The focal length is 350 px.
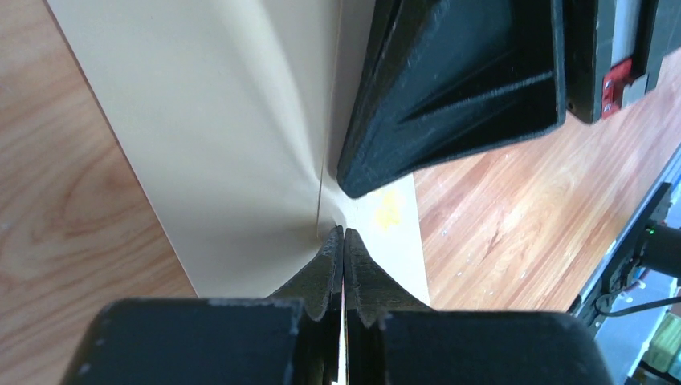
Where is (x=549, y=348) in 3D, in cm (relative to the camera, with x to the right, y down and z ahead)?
(1.8, 1.4, 3.1)

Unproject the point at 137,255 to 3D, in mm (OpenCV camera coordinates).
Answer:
(-66, 19, 109)

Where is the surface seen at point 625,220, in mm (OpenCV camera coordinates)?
(350, 32, 431)

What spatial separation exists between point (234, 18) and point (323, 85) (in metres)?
0.038

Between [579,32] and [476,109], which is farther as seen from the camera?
[476,109]

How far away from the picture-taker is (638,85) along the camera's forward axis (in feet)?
0.308

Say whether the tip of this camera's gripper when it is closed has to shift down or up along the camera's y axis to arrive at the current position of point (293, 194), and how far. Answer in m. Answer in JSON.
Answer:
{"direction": "up", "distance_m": 0.018}

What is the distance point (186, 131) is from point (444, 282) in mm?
175

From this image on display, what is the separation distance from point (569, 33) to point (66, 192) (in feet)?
0.462

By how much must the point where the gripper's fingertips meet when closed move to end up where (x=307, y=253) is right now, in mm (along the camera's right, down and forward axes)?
(-16, 8, 0)

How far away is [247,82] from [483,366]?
110 mm

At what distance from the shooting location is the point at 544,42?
9.1cm

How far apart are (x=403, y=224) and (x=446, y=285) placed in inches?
2.72

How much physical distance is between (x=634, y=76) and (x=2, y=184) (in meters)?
0.168

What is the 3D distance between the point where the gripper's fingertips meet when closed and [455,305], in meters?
0.128

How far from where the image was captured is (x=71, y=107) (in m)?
0.090

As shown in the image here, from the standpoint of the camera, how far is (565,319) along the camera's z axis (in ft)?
0.109

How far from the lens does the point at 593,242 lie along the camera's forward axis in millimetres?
378

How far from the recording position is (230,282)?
0.432 ft

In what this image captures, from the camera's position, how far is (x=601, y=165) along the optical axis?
0.331 meters

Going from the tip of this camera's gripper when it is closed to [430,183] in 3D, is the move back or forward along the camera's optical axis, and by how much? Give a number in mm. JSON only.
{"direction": "forward", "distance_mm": 36}

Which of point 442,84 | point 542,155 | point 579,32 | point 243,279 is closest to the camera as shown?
point 579,32

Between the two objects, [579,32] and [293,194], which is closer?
[579,32]

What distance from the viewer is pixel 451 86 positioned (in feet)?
0.360

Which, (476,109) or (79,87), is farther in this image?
(476,109)

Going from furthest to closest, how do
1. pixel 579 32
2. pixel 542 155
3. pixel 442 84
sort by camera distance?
pixel 542 155 → pixel 442 84 → pixel 579 32

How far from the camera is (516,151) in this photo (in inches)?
9.06
